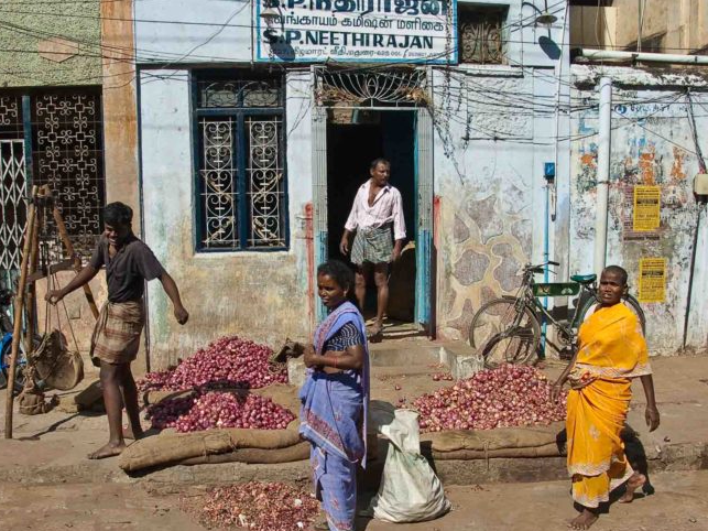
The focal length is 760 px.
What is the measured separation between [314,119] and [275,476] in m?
4.27

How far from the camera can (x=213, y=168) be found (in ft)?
27.4

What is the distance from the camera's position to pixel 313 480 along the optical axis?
15.5 feet

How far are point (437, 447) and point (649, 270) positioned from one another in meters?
4.86

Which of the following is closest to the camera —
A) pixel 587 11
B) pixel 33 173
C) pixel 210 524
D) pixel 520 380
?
pixel 210 524

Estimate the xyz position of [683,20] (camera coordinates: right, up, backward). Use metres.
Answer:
(4.80, 3.57, -11.05)

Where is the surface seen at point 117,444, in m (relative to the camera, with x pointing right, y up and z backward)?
(-1.75, -1.32, -5.59)

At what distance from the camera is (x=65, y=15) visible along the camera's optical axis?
8.02 m

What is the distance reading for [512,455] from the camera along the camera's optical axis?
556 cm

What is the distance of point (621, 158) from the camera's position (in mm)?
8953

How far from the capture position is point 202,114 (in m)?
8.26

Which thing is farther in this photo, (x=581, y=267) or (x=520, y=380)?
(x=581, y=267)

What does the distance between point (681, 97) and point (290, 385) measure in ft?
19.0

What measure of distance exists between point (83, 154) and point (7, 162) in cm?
81

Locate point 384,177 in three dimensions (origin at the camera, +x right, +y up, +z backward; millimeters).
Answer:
(324, 917, -7940)

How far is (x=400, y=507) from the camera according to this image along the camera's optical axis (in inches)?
188

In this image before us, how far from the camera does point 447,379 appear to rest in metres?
7.67

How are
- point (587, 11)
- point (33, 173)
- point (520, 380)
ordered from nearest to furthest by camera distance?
1. point (520, 380)
2. point (33, 173)
3. point (587, 11)

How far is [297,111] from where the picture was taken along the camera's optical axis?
8278 mm

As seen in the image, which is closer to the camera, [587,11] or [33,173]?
[33,173]

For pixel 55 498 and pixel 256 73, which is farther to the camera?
pixel 256 73

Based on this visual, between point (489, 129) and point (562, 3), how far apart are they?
1723 millimetres

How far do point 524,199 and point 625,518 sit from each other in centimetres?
454
